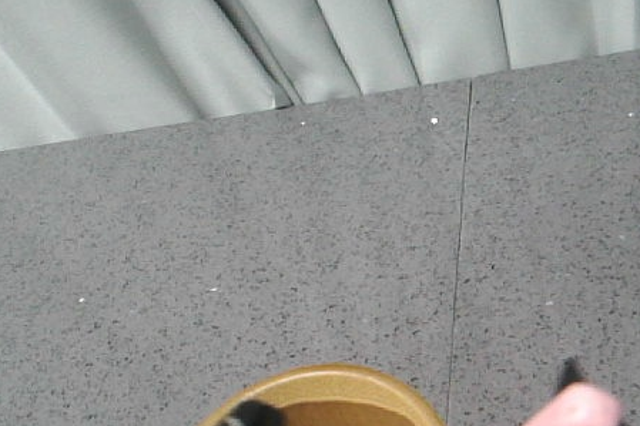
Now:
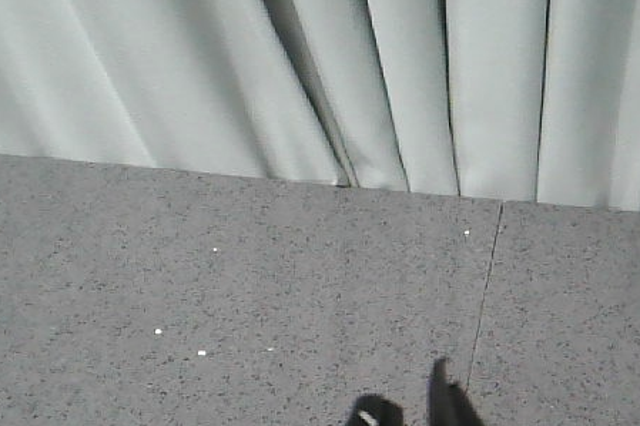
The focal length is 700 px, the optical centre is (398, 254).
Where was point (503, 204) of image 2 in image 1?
[472, 80]
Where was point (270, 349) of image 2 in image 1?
[213, 290]
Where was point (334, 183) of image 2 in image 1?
[273, 105]
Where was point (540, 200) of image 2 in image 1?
[515, 65]
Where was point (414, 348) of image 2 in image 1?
[386, 249]
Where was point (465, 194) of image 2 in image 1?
[425, 80]
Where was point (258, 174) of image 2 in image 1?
[189, 118]
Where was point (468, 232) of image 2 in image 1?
[435, 118]
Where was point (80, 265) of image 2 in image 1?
out of view
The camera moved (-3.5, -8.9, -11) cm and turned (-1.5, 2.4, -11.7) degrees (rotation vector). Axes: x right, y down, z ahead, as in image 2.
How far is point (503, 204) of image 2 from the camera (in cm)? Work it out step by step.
Match in image 1: (472, 80)
Lens distortion: small
Without the rotation = (472, 80) rotated by (1.5, -2.4, 11.7) degrees = (479, 77)
Disparity in y = 77 - 204 = -127 px
Pixels from centre = 77 - 254 = -177 px
Depth = (focal length * move down - pixels from centre * move ahead) / disparity = (700 * (-8.9) - (-177) * (-11)) / (-127) = (-6230 - 1947) / (-127) = -8177 / (-127) = 64.4 cm
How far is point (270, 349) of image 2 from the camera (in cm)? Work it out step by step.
Match in image 1: (213, 290)
Lens distortion: small
Without the rotation = (213, 290) rotated by (1.5, -2.4, 11.7) degrees = (180, 230)
Disparity in y = 230 - 349 = -119 px
Pixels from centre = 230 - 254 = -24 px
Depth = (focal length * move down - pixels from centre * move ahead) / disparity = (700 * (-8.9) - (-24) * (-11)) / (-119) = (-6230 - 264) / (-119) = -6494 / (-119) = 54.6 cm
